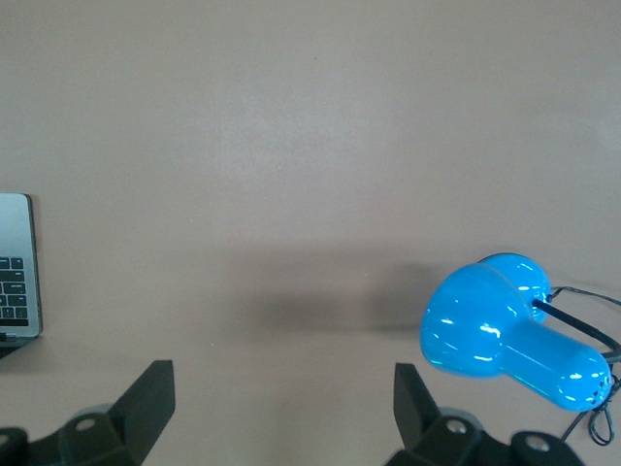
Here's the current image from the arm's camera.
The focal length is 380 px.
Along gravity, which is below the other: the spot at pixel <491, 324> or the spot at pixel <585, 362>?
The spot at pixel <491, 324>.

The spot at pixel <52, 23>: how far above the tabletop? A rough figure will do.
0 millimeters.

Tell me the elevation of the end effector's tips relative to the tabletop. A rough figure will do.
389 millimeters.

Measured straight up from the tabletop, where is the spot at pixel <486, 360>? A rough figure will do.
243 millimeters.

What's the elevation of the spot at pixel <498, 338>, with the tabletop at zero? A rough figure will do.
246 millimeters.

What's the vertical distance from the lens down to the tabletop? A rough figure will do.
543 millimeters.

